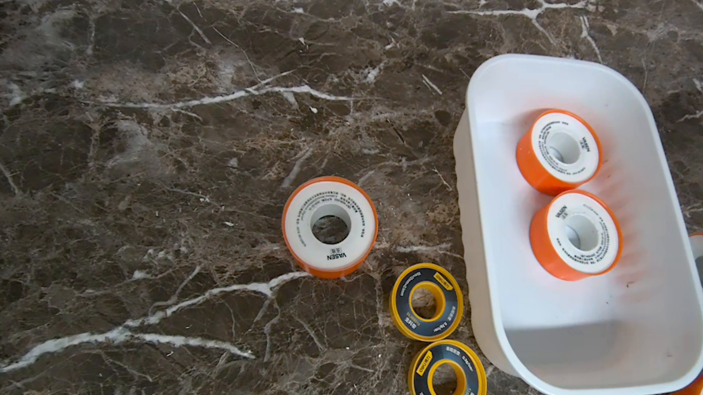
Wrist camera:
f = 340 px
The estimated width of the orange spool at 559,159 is 68 millimetres.
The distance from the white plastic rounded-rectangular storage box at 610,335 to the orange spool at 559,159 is 152 millimetres.
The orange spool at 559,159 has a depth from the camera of 316 millimetres.
